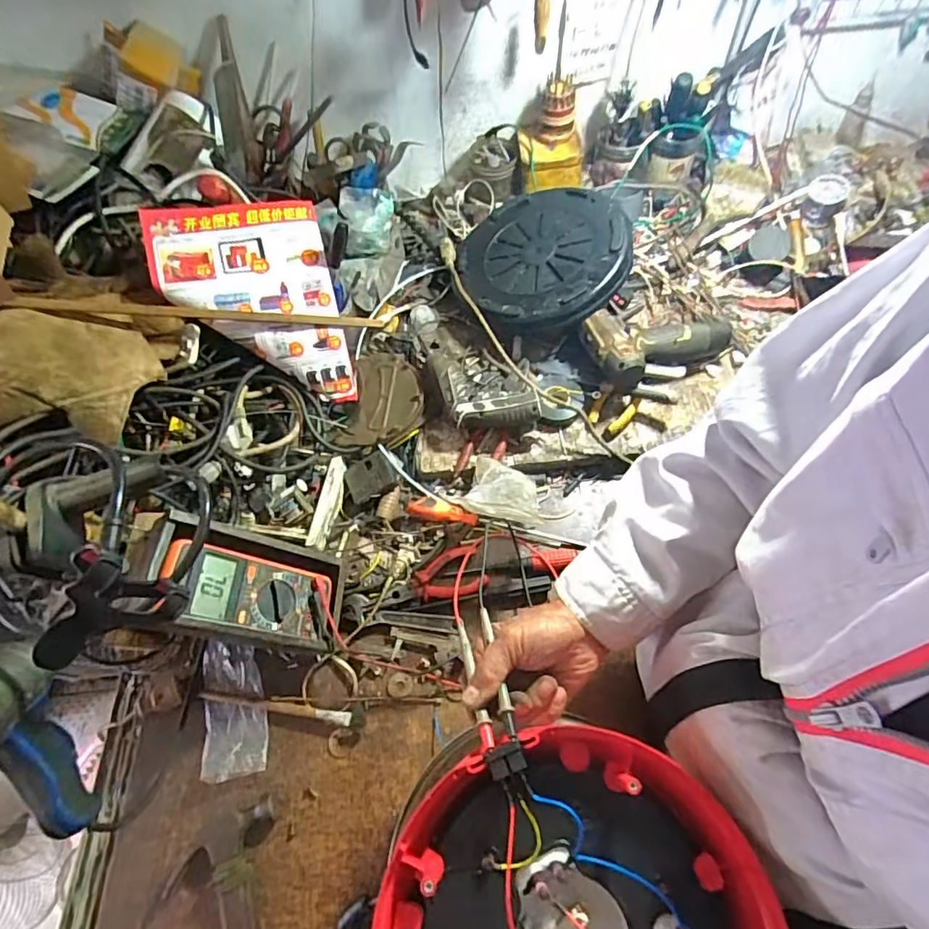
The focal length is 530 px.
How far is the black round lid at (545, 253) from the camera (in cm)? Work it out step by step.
Endpoints: (456, 258), (633, 258)
Physical size ≈ 24.9 cm
Size in pixels = 633 - 456 = 177 px
Distance from the camera = focal length * physical size / size in pixels = 530 * 24.9 / 177 = 74.6 cm
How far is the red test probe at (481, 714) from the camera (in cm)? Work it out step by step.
Endpoints: (460, 619), (490, 748)
Physical size ≈ 10.9 cm
Size in pixels = sqrt((490 - 460)^2 + (748 - 619)^2) = 132 px
Distance from the camera = focal length * physical size / size in pixels = 530 * 10.9 / 132 = 43.8 cm
